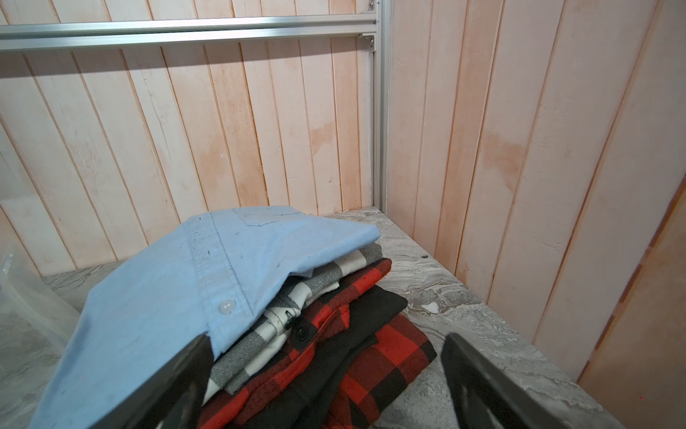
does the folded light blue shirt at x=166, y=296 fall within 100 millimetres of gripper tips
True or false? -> false
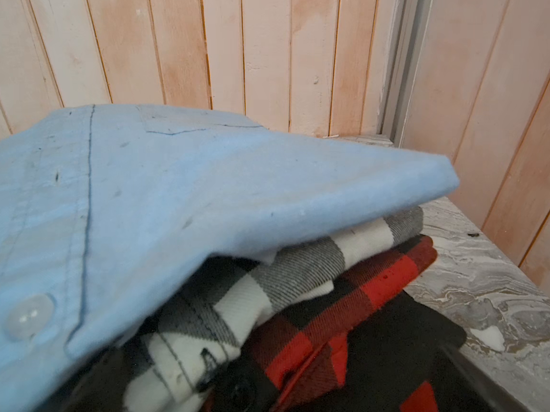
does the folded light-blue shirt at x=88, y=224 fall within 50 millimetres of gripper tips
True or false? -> false
